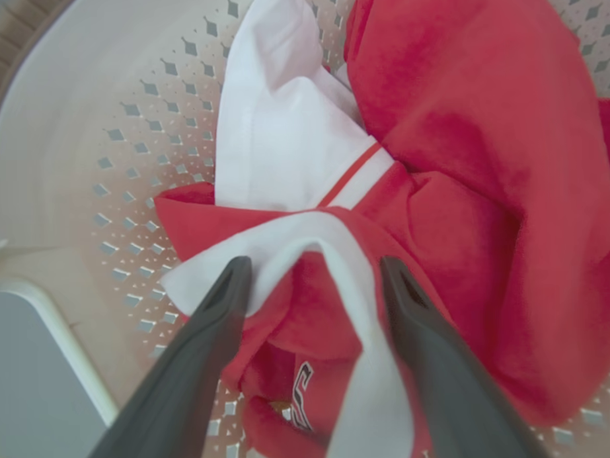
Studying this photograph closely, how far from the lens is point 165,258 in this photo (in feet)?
0.615

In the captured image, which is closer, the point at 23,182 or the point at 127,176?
the point at 23,182

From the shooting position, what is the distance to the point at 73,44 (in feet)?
0.384

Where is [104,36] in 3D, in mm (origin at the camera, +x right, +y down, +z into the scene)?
(-77, -74, 122)

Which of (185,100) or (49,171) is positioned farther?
(185,100)

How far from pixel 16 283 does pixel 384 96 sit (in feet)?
0.545

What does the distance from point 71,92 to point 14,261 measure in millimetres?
68

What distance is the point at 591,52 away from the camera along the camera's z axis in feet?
0.489

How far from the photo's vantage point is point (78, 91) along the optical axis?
0.131 meters

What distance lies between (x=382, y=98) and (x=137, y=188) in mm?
138

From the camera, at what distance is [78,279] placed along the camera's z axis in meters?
0.136

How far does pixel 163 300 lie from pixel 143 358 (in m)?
0.035

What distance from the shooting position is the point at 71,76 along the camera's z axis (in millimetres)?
125

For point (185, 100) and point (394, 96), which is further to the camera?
point (185, 100)

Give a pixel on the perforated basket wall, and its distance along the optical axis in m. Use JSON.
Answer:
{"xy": [65, 123], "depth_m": 0.135}

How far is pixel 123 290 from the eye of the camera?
0.153 metres

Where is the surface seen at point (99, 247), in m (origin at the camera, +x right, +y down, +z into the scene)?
(-0.094, 0.008, 0.153)

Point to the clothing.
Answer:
(495, 155)

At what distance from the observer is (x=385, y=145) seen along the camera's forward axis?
146 mm
